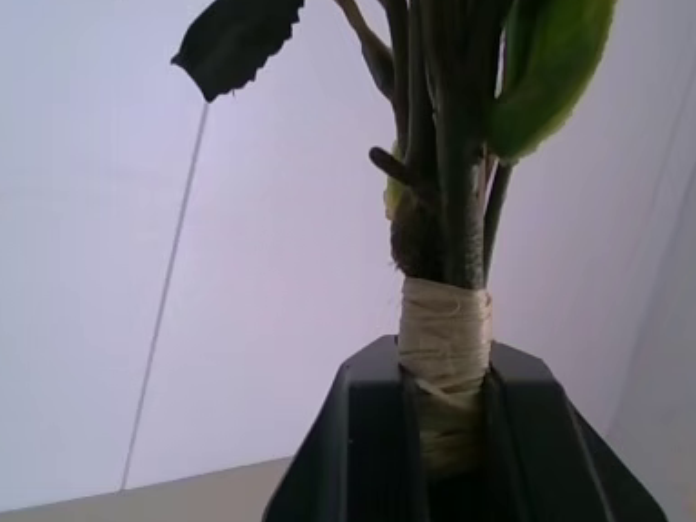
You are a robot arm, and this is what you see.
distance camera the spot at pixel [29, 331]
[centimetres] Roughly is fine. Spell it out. fifty-eight centimetres
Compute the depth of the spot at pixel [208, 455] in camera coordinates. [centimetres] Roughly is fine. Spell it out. seventy-seven centimetres
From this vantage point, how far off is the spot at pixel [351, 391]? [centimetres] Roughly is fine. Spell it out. eight centimetres
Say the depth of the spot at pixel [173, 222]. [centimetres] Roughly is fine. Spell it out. sixty-six centimetres
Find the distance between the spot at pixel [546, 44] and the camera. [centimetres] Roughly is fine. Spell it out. eight centimetres
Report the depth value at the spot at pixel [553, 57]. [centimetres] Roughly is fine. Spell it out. eight centimetres
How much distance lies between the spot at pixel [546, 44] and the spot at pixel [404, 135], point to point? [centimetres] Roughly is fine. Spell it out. two centimetres
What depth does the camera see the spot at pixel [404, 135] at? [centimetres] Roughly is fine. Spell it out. nine centimetres
